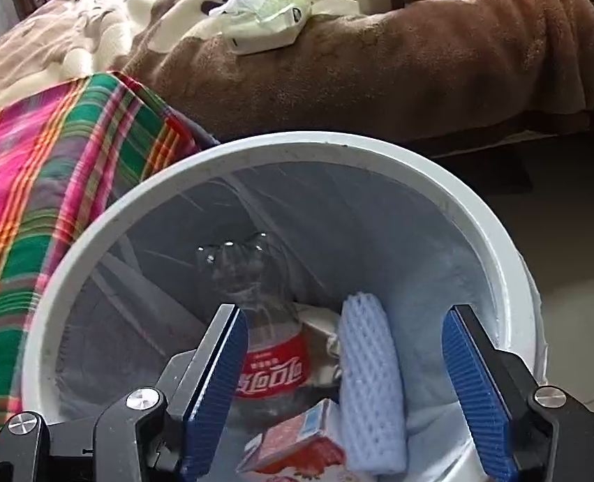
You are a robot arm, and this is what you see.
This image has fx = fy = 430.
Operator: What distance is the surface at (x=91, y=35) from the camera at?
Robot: 73.2 centimeters
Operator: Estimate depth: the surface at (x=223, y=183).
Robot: 26.6 centimeters
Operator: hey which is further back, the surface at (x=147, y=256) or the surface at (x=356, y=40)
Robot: The surface at (x=356, y=40)
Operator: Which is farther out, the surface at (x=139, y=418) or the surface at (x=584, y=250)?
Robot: The surface at (x=584, y=250)
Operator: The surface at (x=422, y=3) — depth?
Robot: 51.7 centimeters
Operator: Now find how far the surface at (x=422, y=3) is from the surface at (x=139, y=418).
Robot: 60.8 centimeters
